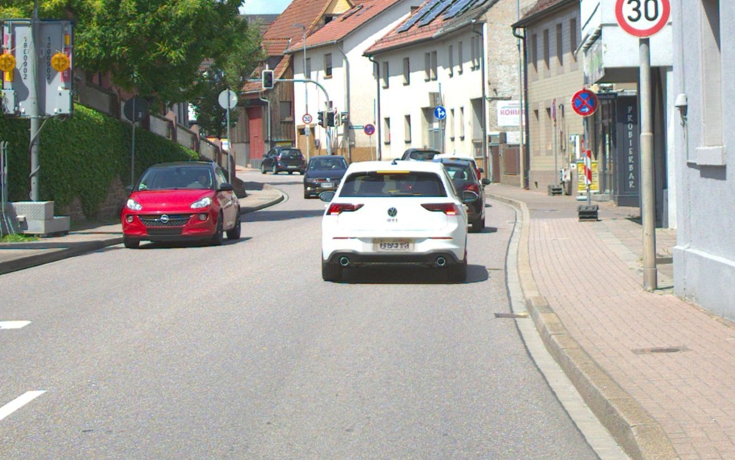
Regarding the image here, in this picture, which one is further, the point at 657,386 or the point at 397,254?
the point at 397,254

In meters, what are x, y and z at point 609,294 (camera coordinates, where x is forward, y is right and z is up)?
(20.19, 2.52, -0.67)

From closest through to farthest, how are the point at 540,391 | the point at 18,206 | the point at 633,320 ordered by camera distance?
the point at 540,391
the point at 633,320
the point at 18,206

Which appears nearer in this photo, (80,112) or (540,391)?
(540,391)

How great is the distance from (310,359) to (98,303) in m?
6.19

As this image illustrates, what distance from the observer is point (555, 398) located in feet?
40.7

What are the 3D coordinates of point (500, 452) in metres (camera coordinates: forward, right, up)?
(10.23, 0.70, -1.17)

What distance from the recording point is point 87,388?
12774 mm

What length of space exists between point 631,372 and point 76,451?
161 inches

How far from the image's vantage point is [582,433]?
10835mm

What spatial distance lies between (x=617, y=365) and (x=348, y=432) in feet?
9.48

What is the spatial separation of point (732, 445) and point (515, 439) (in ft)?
4.90

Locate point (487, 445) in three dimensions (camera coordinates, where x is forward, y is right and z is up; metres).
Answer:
(10.52, 0.65, -1.16)

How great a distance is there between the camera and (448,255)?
22318 mm

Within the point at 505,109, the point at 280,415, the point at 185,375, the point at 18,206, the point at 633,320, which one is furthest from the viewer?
the point at 505,109

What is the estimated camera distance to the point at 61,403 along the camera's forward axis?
12117 millimetres

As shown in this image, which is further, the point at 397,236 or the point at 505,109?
the point at 505,109

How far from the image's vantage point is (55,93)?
3648 centimetres

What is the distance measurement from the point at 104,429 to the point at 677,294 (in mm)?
8885

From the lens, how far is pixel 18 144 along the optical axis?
36.5 m

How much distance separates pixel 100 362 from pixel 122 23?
31282mm

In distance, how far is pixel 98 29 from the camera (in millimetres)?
45037

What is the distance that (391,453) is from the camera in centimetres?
1016
